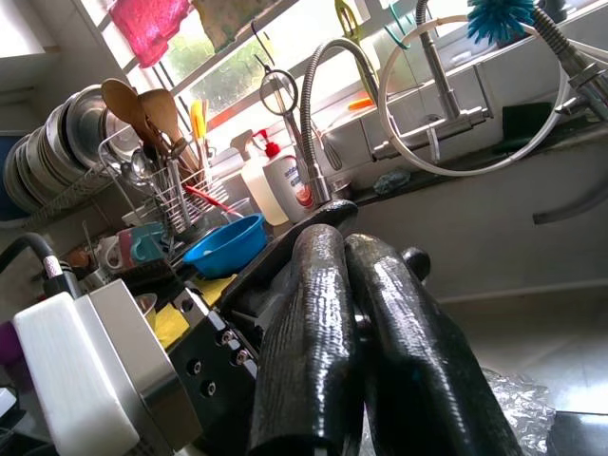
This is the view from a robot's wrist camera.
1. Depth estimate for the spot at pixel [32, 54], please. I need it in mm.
864
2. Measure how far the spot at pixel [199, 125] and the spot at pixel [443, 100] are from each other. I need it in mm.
483
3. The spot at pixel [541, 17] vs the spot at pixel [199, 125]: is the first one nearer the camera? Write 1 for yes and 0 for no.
1
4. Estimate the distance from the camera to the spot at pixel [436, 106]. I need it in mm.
580
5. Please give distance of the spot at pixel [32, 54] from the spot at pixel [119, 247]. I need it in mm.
491
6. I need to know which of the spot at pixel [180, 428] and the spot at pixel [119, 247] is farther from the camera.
spot at pixel [119, 247]
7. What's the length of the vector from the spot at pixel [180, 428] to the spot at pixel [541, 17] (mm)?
431
